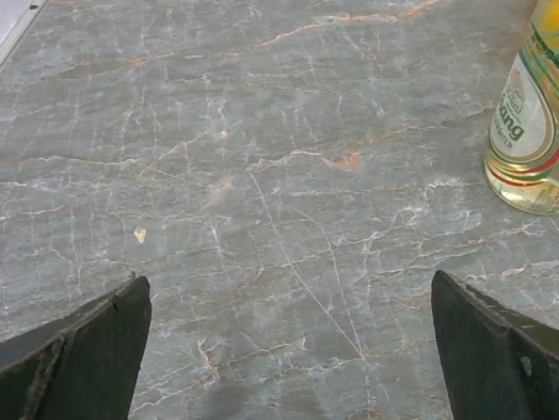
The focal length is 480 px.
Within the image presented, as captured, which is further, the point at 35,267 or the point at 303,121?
the point at 303,121

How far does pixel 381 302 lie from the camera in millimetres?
231

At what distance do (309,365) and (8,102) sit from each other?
283 millimetres

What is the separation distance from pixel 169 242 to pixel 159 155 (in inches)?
2.59

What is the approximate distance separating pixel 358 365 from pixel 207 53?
9.95 inches

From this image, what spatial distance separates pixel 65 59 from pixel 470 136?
0.296 metres

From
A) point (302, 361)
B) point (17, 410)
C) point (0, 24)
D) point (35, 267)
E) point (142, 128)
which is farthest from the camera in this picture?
point (0, 24)

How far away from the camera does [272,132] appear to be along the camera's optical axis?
0.307m

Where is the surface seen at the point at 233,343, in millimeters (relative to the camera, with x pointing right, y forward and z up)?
(-22, 225, -63)

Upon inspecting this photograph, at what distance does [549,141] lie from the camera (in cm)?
21.2

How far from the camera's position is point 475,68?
32.9 cm

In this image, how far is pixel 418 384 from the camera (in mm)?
207

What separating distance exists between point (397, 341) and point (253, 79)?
20.7 centimetres

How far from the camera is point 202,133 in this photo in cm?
31.1

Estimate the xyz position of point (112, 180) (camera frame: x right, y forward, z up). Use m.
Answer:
(-0.100, 0.293, 0.017)

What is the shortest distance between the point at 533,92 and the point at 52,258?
25.2 cm

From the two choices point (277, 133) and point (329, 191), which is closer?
point (329, 191)

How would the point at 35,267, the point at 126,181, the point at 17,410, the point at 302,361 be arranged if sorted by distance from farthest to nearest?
1. the point at 126,181
2. the point at 35,267
3. the point at 302,361
4. the point at 17,410

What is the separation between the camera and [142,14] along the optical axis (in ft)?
1.315

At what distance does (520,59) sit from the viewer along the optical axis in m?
0.212

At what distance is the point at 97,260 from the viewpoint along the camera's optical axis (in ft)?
0.852

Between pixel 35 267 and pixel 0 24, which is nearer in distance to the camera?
pixel 35 267

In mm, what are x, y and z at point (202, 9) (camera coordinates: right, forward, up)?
(-62, 398, 162)
